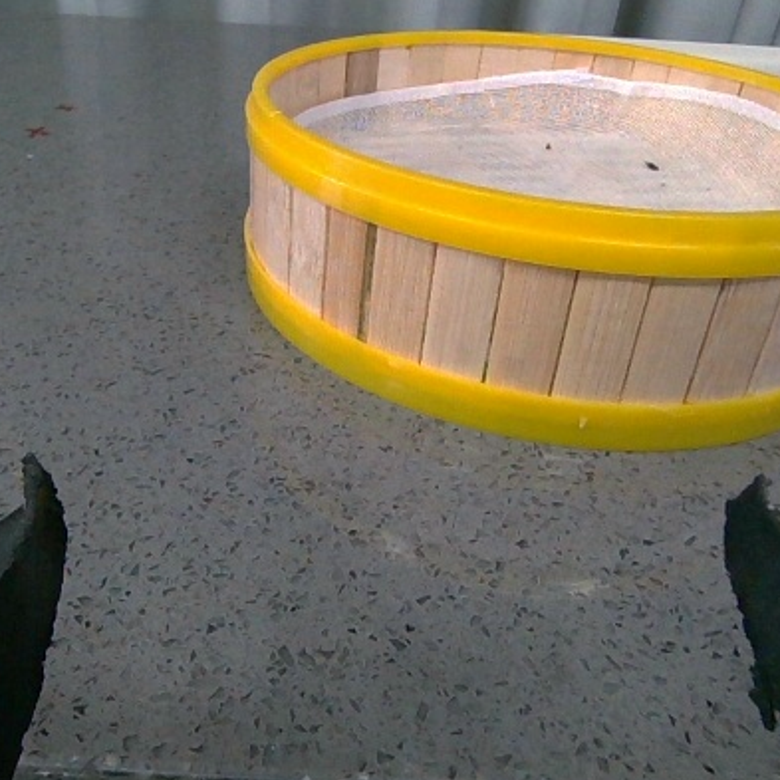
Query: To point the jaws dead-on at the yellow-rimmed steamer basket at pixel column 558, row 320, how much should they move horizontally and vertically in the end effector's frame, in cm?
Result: 5.2 right, 2.2 down
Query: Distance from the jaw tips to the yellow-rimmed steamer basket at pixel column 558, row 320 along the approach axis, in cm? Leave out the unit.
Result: 10.0
